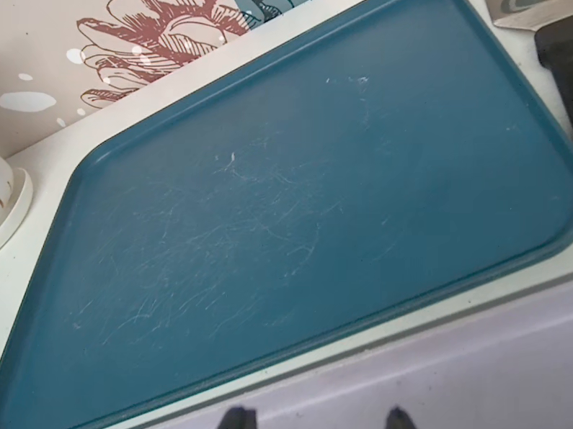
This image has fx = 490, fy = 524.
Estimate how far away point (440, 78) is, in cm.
32.2
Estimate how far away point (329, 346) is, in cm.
24.0
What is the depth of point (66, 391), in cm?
29.9
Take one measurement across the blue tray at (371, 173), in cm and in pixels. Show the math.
True size ≈ 38.2 cm
Edge pixels: (23, 297), (535, 95)
Apparent size = √((535 − 23)² + (297 − 95)²) = 550 px
